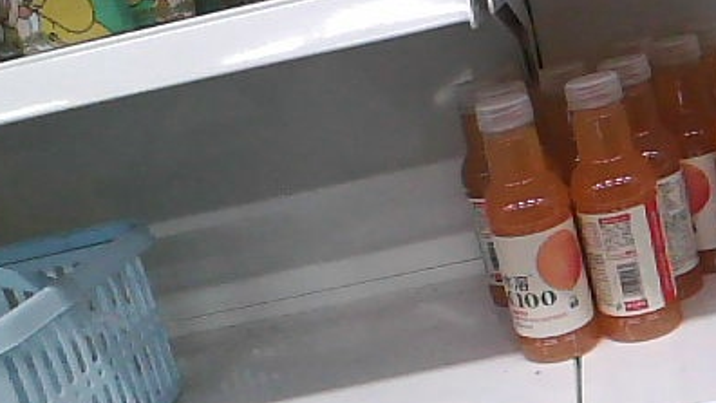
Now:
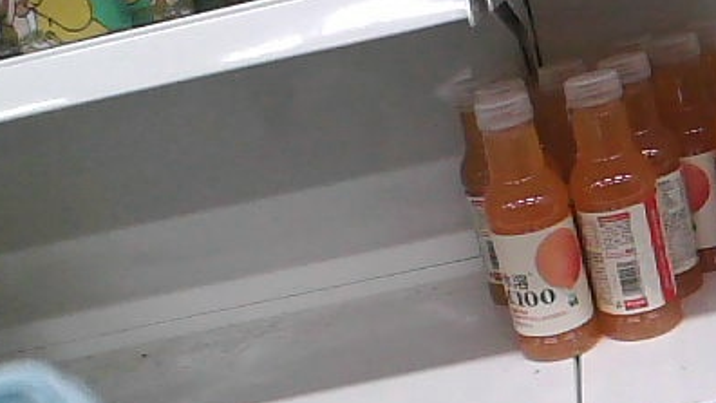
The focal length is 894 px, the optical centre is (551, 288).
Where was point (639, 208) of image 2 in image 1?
[639, 210]
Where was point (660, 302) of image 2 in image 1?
[661, 304]
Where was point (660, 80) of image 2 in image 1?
[661, 82]
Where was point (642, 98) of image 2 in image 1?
[643, 100]
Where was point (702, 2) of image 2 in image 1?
[702, 4]
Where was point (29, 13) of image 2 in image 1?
[32, 15]
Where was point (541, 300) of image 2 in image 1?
[541, 302]
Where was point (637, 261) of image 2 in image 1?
[637, 262]
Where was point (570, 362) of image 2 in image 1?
[570, 363]
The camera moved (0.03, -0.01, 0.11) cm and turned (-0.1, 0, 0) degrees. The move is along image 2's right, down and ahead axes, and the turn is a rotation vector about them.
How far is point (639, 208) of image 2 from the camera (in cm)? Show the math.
Match in image 1: (639, 210)
Lens distortion: small
Corrected for the turn = (639, 210) rotated by (0.1, 0, 0) degrees = (639, 208)
Parallax in x = 639 − 639 = 0 px, too small to triangulate
Estimated depth ≈ 63.7 cm
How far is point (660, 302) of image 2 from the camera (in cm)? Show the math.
Match in image 1: (661, 304)
Lens distortion: small
Corrected for the turn = (661, 304) rotated by (0.1, 0, 0) degrees = (661, 302)
Parallax in x = 661 − 660 = 1 px, too small to triangulate
Estimated depth ≈ 66.5 cm
